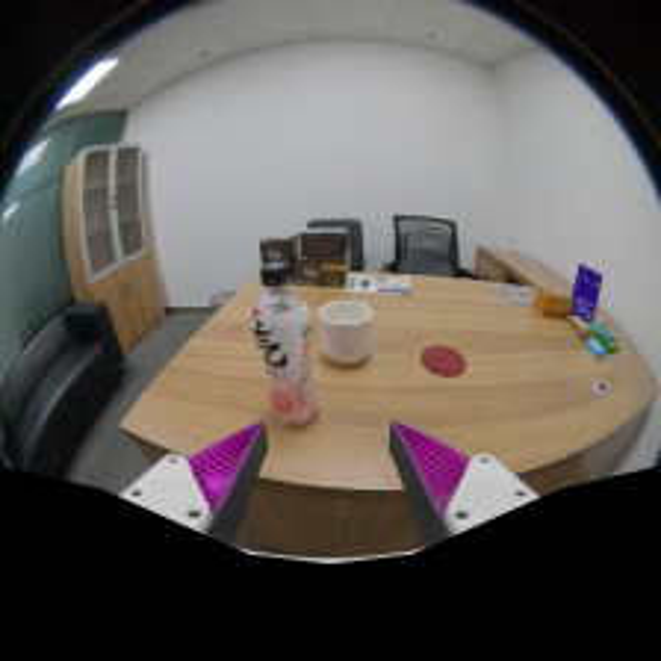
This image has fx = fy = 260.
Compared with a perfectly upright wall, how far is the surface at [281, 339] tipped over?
4 deg
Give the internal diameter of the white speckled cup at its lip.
0.083 m
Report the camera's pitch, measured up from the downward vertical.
59 deg
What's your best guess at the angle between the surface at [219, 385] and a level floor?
0 deg
